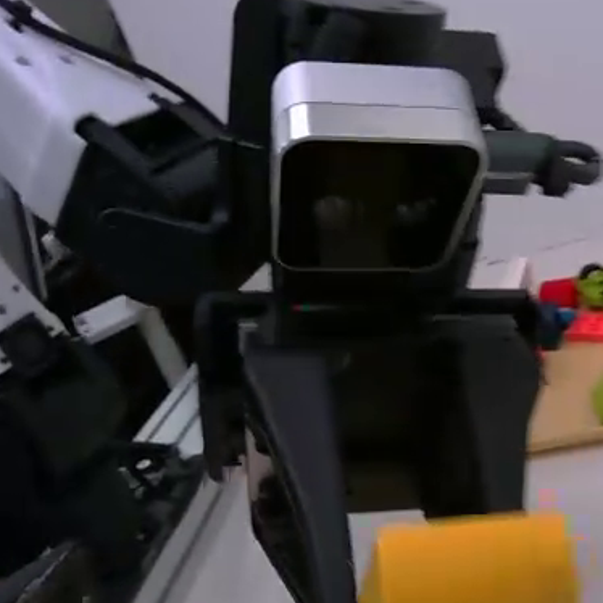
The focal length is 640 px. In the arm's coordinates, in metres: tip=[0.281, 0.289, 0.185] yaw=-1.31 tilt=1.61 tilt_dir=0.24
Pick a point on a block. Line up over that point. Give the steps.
Block: pixel (474, 600)
Spot straight below the gripper: (369, 583)
Gap right in the image ≈ 0.015 m
Gap up in the image ≈ -0.003 m
Image right, in the arm's axes = (cos(yaw), sin(yaw)) = (cos(-1.31), sin(-1.31)) = (0.258, -0.966)
Image up, in the arm's axes = (-sin(yaw), cos(yaw)) = (0.966, 0.258)
Move = gap right × image right + gap up × image up = 0.015 × (0.258, -0.966) + (-0.003) × (0.966, 0.258) = (0.001, -0.015) m
Goal = tip + move = (0.281, 0.289) + (0.001, -0.015) = (0.282, 0.274) m
Length of the move = √(0.001² + (-0.015)²) = 0.015 m
Lined up already (within 0.02 m)? 0.015 < 0.02, so yes
